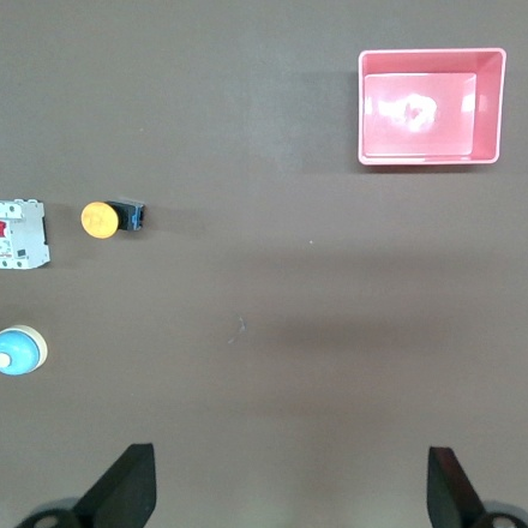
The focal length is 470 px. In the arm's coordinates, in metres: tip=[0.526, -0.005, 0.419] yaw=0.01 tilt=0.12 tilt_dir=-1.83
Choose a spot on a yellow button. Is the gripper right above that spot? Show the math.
Yellow button: pixel (99, 216)
Where the gripper would land: (325, 260)
Offset right in the picture ≈ -0.240 m
Offset up in the picture ≈ 0.061 m
Picture right, in the arm's axes = (cos(yaw), sin(yaw)) = (cos(0.01), sin(0.01)) = (1.000, 0.010)
Picture up, in the arm's axes = (-sin(yaw), cos(yaw)) = (-0.010, 1.000)
Move = offset right × picture right + offset up × picture up = -0.240 × (1.000, 0.010) + 0.061 × (-0.010, 1.000) = (-0.241, 0.059) m
New position = tip + move = (0.526, -0.005) + (-0.241, 0.059) = (0.285, 0.054) m
Length of the move = √((-0.241)² + 0.059²) = 0.248 m
Lined up (within 0.02 m)? 0.248 ≥ 0.02, so no
